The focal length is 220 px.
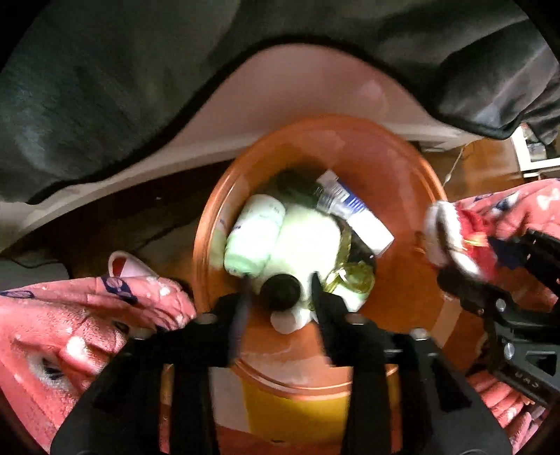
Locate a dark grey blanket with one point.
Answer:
[123,77]

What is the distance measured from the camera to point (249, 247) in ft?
0.645

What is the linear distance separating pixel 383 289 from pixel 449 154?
526 millimetres

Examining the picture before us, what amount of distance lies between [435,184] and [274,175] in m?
0.162

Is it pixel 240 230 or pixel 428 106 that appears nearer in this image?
pixel 428 106

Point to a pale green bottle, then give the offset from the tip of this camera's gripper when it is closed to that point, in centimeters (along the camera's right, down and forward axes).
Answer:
(256, 238), offset (-2.4, -2.4, 7.0)

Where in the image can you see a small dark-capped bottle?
(281, 291)

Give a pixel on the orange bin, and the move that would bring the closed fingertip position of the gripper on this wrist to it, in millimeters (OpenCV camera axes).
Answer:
(403,182), offset (121, -79, 58)

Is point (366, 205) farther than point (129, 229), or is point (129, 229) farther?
point (129, 229)

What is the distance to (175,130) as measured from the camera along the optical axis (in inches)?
2.90

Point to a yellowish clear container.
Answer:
[354, 277]

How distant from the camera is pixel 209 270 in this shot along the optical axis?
0.444 feet

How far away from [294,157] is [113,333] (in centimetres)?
21.6

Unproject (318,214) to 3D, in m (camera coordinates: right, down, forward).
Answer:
(0.040, -0.014, 0.229)

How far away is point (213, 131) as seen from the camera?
0.192 meters

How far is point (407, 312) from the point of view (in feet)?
0.636

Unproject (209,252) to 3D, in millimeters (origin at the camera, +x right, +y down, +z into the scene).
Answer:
(-47, 16, 132)

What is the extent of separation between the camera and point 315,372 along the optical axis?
0.172 meters

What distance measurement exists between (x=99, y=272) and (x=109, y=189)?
0.733ft

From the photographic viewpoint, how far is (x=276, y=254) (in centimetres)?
21.6

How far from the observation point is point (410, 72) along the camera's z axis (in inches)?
3.40

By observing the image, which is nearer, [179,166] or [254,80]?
[254,80]
